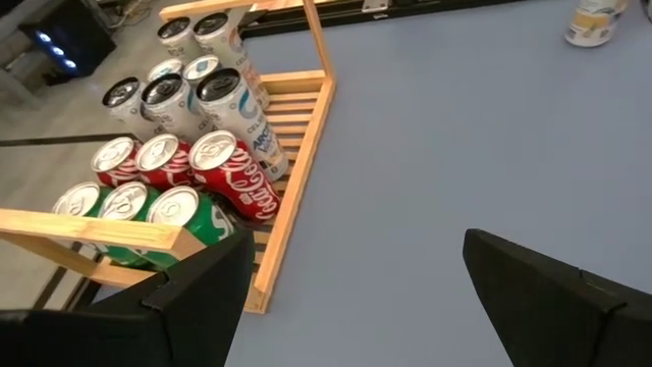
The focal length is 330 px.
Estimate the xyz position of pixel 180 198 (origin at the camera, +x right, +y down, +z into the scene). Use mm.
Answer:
(-136, 12, 304)

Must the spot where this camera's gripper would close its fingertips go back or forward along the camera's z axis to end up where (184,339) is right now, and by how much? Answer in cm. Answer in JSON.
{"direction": "back", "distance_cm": 4.3}

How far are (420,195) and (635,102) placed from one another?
11.36 inches

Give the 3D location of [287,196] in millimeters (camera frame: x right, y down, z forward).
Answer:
(-51, 13, 410)

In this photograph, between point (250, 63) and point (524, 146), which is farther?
point (250, 63)

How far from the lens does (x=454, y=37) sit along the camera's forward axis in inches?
22.06

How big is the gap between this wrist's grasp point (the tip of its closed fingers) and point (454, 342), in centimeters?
24.4

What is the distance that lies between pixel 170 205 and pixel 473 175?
33.2 cm

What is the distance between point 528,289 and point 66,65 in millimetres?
4028

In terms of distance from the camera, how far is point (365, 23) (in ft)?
2.149

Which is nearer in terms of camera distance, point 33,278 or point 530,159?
point 530,159

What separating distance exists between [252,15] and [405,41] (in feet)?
1.302

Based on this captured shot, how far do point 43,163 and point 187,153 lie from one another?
2.693m

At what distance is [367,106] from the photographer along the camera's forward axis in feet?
1.674

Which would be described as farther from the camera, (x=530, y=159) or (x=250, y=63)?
(x=250, y=63)

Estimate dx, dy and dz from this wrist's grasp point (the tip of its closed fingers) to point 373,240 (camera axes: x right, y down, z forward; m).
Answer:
(0.040, 0.042, 0.264)

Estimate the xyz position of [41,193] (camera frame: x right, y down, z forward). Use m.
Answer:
(-1.856, 0.049, 2.108)

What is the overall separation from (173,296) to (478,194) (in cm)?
37.3

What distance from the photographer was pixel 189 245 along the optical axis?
0.236 metres

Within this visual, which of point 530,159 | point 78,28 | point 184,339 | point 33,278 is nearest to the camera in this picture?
point 184,339

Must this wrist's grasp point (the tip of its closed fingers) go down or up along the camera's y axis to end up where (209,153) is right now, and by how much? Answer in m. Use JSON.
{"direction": "up", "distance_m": 0.051}

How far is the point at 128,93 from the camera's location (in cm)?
38.4

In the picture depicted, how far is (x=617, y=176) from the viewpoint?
350mm

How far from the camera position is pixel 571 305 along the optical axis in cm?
6.5

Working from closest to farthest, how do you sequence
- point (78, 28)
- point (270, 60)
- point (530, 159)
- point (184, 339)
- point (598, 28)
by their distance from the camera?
1. point (184, 339)
2. point (530, 159)
3. point (598, 28)
4. point (270, 60)
5. point (78, 28)

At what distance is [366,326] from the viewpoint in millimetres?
320

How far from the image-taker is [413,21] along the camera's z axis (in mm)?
618
